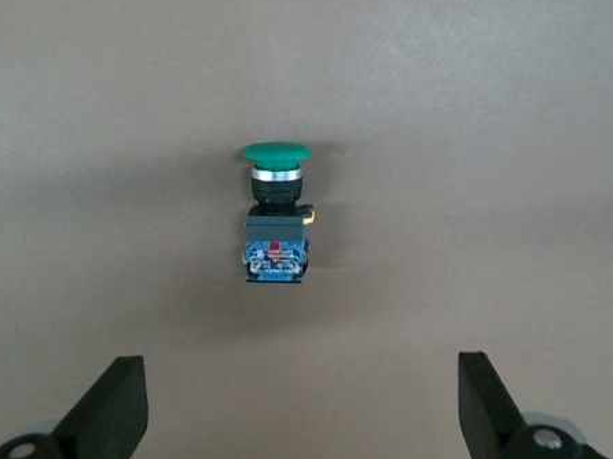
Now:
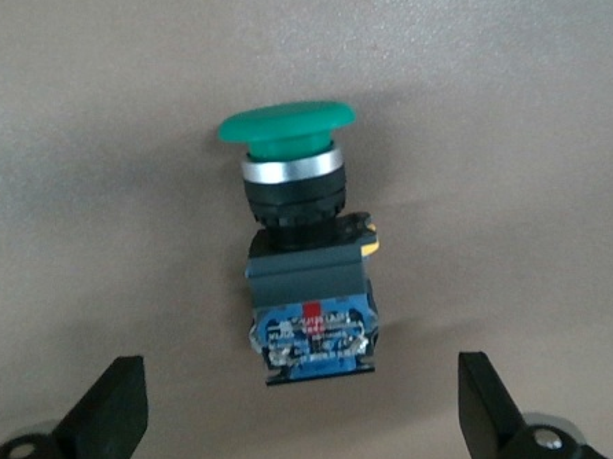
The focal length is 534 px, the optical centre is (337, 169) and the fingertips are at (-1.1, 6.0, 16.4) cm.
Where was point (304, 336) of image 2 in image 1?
[268, 258]
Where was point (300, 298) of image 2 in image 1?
[270, 239]
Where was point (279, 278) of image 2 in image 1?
[261, 227]
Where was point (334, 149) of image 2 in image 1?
[298, 169]
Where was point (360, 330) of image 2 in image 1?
[297, 260]
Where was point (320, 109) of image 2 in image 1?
[296, 148]
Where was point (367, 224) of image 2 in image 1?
[310, 209]
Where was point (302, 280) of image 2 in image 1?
[272, 230]
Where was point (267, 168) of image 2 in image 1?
[263, 173]
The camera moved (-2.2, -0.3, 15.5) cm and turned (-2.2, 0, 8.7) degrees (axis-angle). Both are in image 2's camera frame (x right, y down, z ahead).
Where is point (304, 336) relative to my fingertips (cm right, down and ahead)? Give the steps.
Match in image 1: (268, 258)
Lens distortion: small
Without the rotation = (268, 258) rotated by (2.2, 0, -8.7) degrees = (281, 246)
Shift in y = 246 − 336 = -90 px
Pixels from centre = 246 − 169 = 77 px
Depth = (focal length × move down − pixels from centre × move ahead) ÷ shift = (534 × (-0.3) − 77 × 15.5) ÷ (-90) = (-160.2 − 1193.5) ÷ (-90) = -1353.7 ÷ (-90) = 15.0 cm
Right of the camera = (x − centre x) × depth ÷ focal length = (304 − 337) × 15.0 ÷ 534 = -0.9 cm
Down from the camera = (y − centre y) × depth ÷ focal length = (336 − 169) × 15.0 ÷ 534 = 4.7 cm
From the fingertips = (right, down, depth) − fingertips = (-0.9, 4.7, 15.0) − (-1.1, 6.0, 16.4) = (0.2, -1.3, -1.4) cm
Between the fingers? maybe
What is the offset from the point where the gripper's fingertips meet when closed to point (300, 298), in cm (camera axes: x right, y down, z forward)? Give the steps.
Match in image 1: (270, 239)
Lens distortion: small
Without the rotation = (270, 239) rotated by (2.2, 0, -8.7) degrees = (280, 228)
Shift in y = 228 − 298 = -70 px
Pixels from centre = 228 − 169 = 59 px
Depth = (focal length × move down − pixels from centre × move ahead) ÷ shift = (534 × (-0.3) − 59 × 15.5) ÷ (-70) = (-160.2 − 914.5) ÷ (-70) = -1074.7 ÷ (-70) = 15.4 cm
Right of the camera = (x − centre x) × depth ÷ focal length = (300 − 337) × 15.4 ÷ 534 = -1.1 cm
Down from the camera = (y − centre y) × depth ÷ focal length = (298 − 169) × 15.4 ÷ 534 = 3.7 cm
From the fingertips = (right, down, depth) − fingertips = (-1.1, 3.7, 15.4) − (-1.1, 6.0, 16.4) = (0.0, -2.3, -1.0) cm
Between the fingers? no
